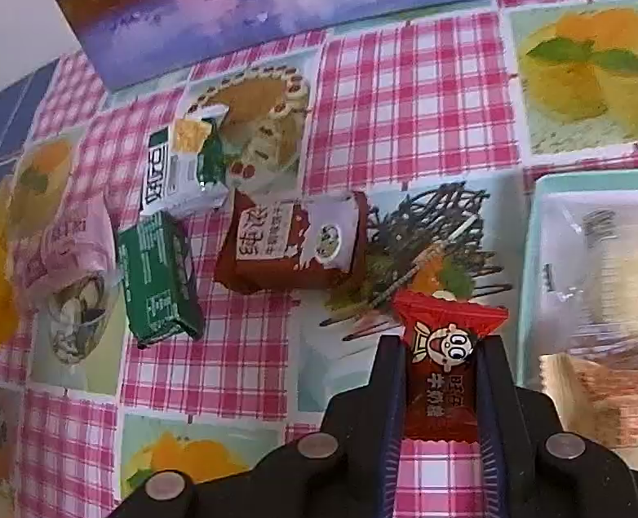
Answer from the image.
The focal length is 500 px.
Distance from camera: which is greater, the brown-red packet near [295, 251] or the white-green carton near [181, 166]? The white-green carton
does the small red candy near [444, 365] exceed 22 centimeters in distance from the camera No
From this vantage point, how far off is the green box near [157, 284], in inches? 11.1 inches
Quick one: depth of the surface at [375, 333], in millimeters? 243 millimeters
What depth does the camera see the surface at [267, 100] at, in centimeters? 34.0 centimeters
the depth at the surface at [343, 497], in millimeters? 76 millimeters
